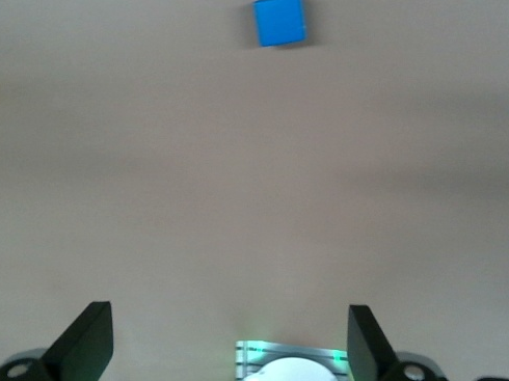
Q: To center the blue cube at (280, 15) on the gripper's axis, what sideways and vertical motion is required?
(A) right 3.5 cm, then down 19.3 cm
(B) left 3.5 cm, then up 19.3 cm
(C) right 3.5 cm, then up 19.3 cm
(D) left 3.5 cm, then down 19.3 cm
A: C
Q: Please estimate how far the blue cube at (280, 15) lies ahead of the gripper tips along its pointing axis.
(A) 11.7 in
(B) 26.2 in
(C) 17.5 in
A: A
